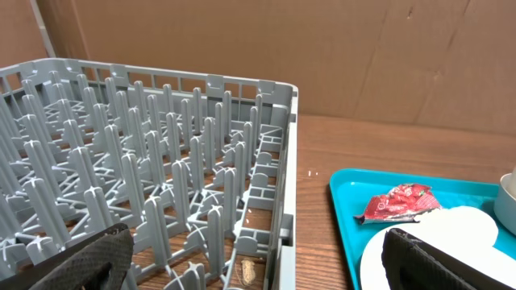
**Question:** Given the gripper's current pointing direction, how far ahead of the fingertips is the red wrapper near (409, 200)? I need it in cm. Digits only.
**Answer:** 20.5

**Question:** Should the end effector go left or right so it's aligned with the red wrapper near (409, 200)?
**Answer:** right

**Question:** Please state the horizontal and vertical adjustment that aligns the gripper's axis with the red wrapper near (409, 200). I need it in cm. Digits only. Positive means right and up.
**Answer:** [19.8, -14.2]

